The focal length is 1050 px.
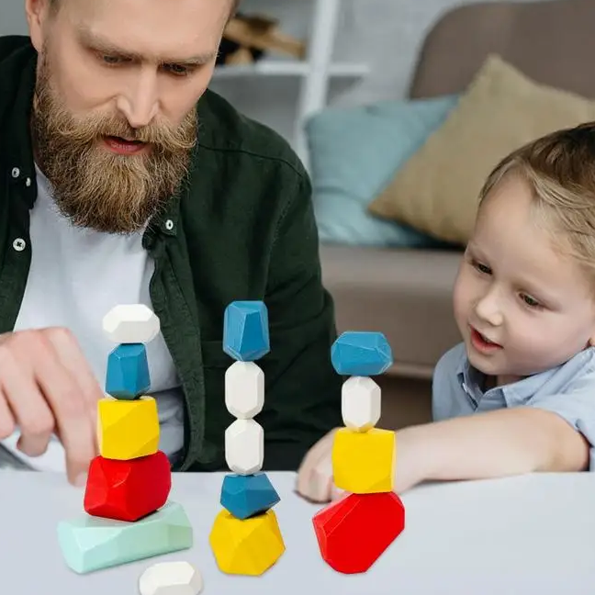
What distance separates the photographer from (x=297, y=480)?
815mm

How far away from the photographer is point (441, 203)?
2.37 m

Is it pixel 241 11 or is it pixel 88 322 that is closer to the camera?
pixel 88 322

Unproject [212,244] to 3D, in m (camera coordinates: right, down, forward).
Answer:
(-0.12, -0.07, 1.48)

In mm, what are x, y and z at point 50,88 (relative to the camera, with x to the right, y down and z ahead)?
(-325, -274, 1367)

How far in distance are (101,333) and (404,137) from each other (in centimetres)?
144

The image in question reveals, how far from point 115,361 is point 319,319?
0.91m

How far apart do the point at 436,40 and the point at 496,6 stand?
0.18 m

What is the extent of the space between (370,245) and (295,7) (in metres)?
1.42

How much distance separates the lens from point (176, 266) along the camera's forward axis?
1.44 metres

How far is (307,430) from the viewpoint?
4.89ft

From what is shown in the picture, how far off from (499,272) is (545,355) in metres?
0.11

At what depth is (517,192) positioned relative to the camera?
1.24m

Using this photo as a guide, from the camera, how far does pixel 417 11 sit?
132 inches

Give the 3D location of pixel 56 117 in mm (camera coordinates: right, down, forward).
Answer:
(-313, -233, 1352)

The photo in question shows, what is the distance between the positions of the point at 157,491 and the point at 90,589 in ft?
0.32

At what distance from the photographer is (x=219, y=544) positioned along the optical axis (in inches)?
25.8

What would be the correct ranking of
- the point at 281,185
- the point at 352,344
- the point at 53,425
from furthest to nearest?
1. the point at 281,185
2. the point at 53,425
3. the point at 352,344

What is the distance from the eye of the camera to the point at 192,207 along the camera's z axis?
4.84 ft

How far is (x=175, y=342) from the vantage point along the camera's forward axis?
4.62 ft

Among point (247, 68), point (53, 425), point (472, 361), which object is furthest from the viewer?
point (247, 68)

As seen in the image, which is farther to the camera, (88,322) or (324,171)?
(324,171)

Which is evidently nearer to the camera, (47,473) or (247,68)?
(47,473)
